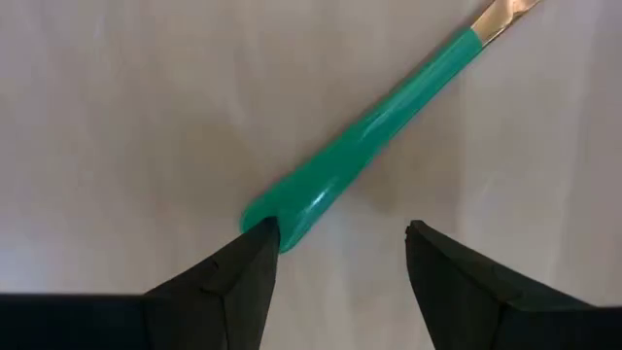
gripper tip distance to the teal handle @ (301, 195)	2 cm
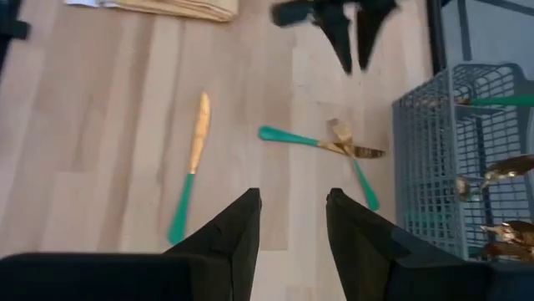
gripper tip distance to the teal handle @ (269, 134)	33 cm
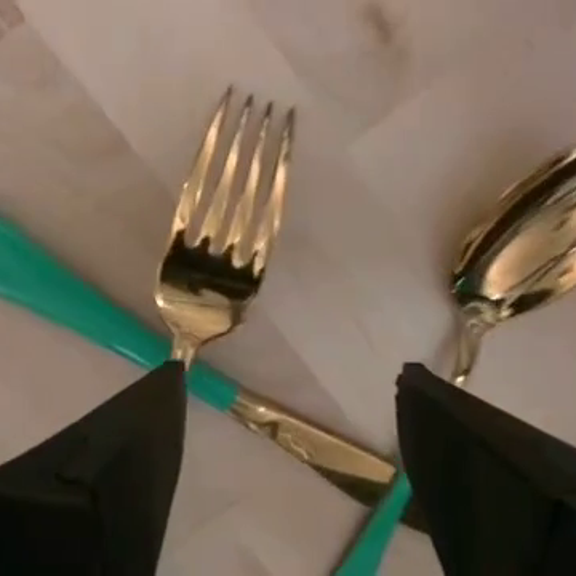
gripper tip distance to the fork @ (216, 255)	3 cm
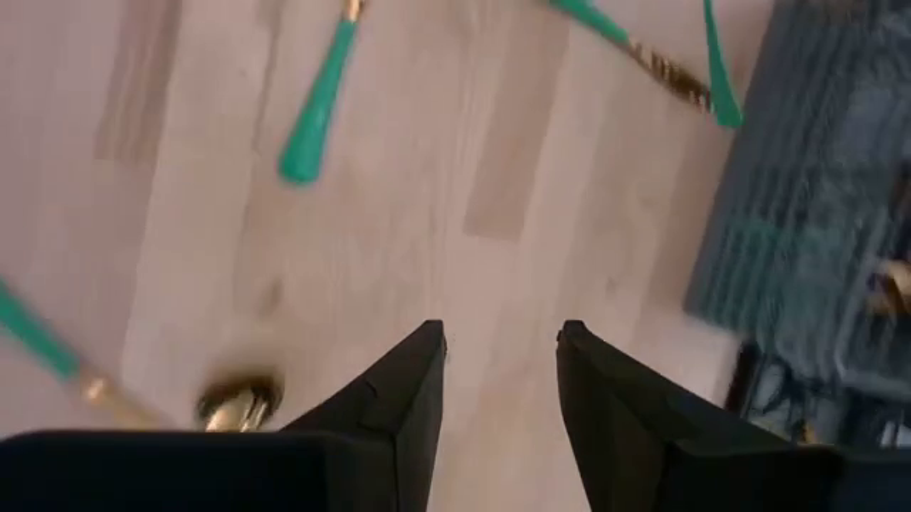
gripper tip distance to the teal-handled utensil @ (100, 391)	25 cm
